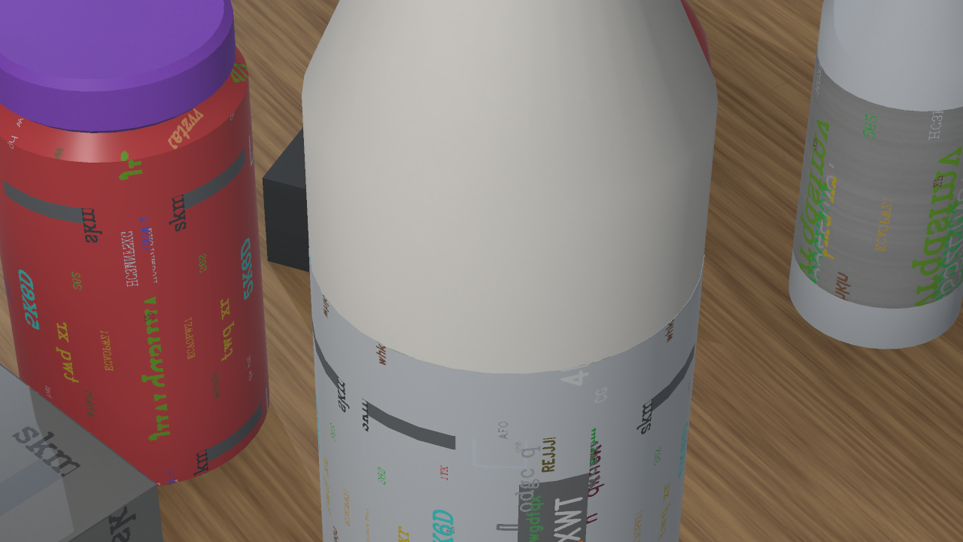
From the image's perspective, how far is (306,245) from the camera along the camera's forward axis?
66.5 centimetres

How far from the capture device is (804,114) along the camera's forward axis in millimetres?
736

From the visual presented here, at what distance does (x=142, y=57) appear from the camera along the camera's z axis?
20.66 inches

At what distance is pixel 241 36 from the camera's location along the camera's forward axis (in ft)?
2.518

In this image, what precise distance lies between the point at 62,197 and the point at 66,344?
1.84 inches

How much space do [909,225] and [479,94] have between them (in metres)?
0.262

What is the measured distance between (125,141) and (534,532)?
0.151 meters

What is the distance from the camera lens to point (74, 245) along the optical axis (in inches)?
21.39

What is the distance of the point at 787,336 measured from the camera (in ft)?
2.136

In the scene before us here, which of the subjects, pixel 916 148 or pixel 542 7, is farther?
pixel 916 148

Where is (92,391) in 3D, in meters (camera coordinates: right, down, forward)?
(-0.097, 0.030, 0.573)

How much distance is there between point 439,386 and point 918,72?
0.724 feet

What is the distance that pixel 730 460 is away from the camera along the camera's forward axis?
2.006 ft

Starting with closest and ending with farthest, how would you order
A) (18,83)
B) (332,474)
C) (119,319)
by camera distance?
(332,474)
(18,83)
(119,319)

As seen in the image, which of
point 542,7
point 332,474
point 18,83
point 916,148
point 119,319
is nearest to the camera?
point 542,7

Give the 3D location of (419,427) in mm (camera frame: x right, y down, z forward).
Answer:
(-12, 29, 426)

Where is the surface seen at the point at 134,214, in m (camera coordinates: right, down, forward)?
(-0.082, -0.013, 0.538)

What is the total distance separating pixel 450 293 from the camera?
15.84 inches

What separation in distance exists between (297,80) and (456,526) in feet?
1.092

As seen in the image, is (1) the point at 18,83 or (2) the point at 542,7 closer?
(2) the point at 542,7

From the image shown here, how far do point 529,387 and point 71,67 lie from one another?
0.162 metres

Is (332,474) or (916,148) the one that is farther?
(916,148)

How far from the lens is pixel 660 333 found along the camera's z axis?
0.423 meters
